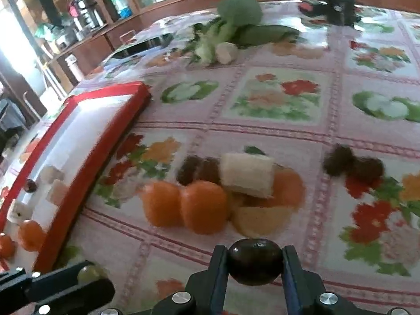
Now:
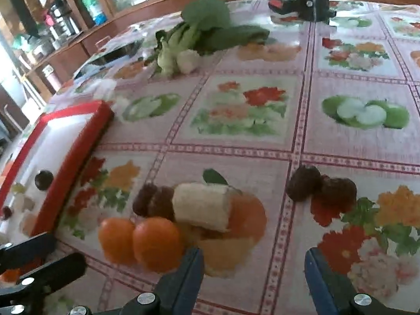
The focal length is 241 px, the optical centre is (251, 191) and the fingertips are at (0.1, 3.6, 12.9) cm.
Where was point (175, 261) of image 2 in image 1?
[219, 225]
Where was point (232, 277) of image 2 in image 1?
[273, 240]
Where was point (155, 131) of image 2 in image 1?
[195, 112]
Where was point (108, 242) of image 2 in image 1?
[153, 203]
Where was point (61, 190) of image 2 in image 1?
[95, 164]
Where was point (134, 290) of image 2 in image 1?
[171, 253]
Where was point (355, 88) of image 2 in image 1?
[380, 86]
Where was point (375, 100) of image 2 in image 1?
[398, 97]
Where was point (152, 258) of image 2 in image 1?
[200, 217]
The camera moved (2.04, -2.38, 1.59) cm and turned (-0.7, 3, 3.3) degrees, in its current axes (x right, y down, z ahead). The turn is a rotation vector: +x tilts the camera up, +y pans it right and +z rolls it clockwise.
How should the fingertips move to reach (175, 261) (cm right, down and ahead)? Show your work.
Match in image 1: (219, 225)
Lens distortion: too large to triangulate
Depth ≈ 14.2 cm
Right of the camera ≈ -4.8 cm
Down from the camera ≈ 4.4 cm
Offset = (right, down, depth) − fingertips = (-4.8, 4.4, 14.2) − (0.1, 3.6, 12.9) = (-4.9, 0.8, 1.3) cm
Between the fingers? maybe
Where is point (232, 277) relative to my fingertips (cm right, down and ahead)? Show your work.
Match in image 1: (273, 240)
Lens distortion: too large to triangulate
Depth ≈ 14.6 cm
Right of the camera ≈ -1.2 cm
Down from the camera ≈ 5.5 cm
Offset = (right, down, depth) − fingertips = (-1.2, 5.5, 14.6) − (0.1, 3.6, 12.9) = (-1.3, 1.9, 1.7) cm
Between the fingers? no
